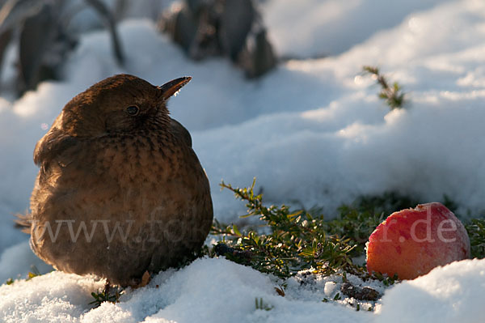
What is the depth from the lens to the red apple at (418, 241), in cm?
335.3
